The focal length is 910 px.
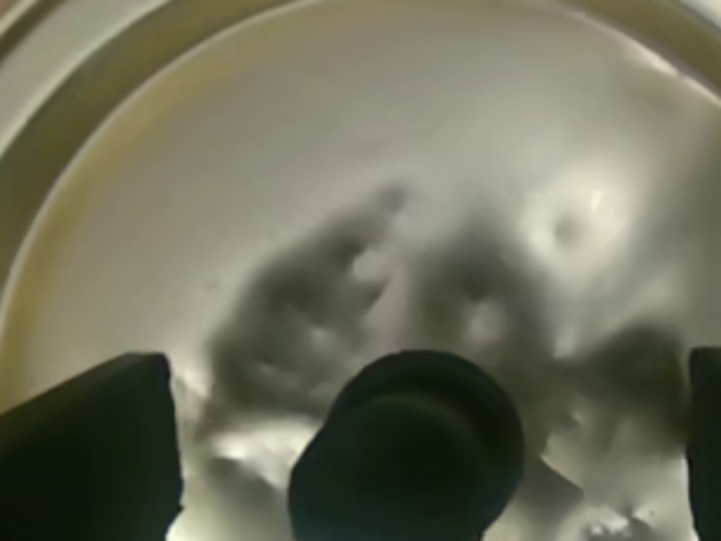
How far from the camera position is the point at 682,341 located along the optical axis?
5.13 inches

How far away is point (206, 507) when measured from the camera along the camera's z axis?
145mm

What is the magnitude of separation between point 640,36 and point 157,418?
8.4 centimetres

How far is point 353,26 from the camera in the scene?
13.5 centimetres

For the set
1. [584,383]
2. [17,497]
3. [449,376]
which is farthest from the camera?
[584,383]

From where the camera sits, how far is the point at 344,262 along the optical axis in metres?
0.138

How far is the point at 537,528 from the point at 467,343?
0.029 meters

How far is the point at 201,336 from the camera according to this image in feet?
0.471

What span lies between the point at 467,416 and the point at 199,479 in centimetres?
5.3

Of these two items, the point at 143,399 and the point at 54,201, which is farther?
the point at 54,201

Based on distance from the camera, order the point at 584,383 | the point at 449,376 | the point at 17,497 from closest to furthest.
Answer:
the point at 17,497 → the point at 449,376 → the point at 584,383

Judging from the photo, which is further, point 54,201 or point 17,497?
point 54,201

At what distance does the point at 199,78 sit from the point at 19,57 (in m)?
0.024

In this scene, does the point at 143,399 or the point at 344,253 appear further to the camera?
the point at 344,253

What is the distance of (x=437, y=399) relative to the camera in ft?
0.354

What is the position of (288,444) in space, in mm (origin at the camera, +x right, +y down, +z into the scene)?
(-10, 25, 142)

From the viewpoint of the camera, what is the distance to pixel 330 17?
0.135 m

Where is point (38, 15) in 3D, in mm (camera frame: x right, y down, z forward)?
(-45, -37, 135)

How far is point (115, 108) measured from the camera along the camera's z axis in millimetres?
142

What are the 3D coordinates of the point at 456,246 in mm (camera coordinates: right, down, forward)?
(14, -4, 135)

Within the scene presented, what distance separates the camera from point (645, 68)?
128 millimetres
